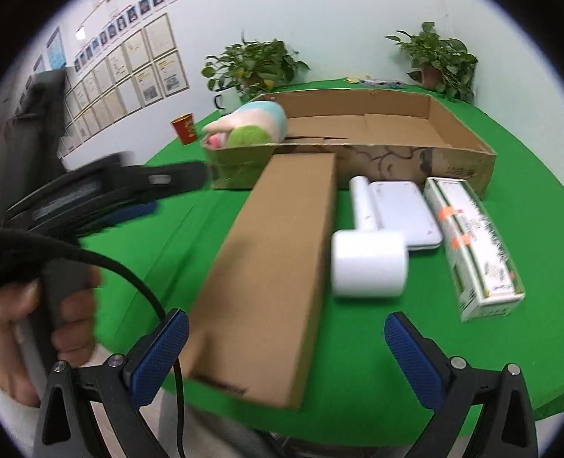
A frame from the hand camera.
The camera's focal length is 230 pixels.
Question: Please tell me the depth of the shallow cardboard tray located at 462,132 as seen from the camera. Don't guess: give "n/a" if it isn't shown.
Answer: 0.306 m

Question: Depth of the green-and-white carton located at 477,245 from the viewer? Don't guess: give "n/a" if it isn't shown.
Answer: 0.163 m

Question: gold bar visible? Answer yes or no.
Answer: no

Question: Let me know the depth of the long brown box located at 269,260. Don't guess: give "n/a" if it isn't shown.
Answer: 0.170 m

